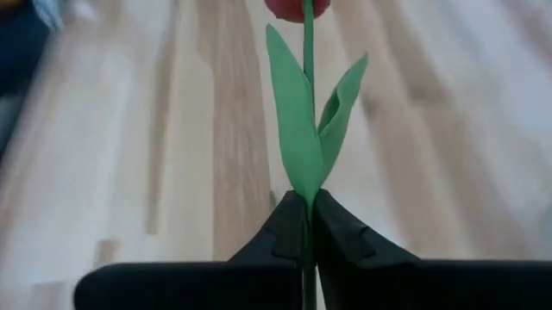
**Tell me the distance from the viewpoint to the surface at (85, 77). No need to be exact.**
I'd say 12 inches.

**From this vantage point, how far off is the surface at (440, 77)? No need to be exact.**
Maybe 10 inches.

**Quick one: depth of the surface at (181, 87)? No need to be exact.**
11 inches or so.

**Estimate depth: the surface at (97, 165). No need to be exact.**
Around 10 inches.

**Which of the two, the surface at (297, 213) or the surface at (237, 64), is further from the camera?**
The surface at (237, 64) is the farther one.

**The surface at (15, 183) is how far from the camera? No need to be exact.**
Looks like 10 inches.

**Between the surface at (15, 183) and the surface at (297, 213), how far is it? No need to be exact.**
It's about 11 inches.

